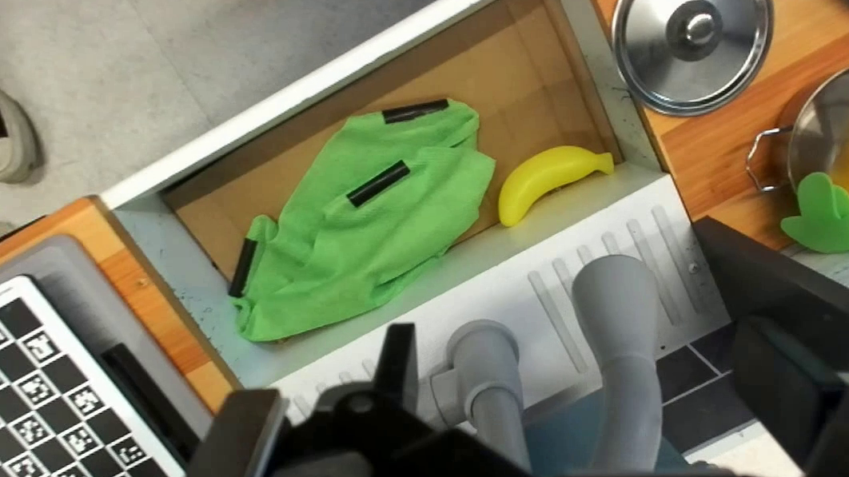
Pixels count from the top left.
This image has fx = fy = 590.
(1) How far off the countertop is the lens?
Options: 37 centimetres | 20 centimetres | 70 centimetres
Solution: 37 centimetres
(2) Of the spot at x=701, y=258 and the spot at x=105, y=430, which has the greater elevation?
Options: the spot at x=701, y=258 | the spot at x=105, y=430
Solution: the spot at x=105, y=430
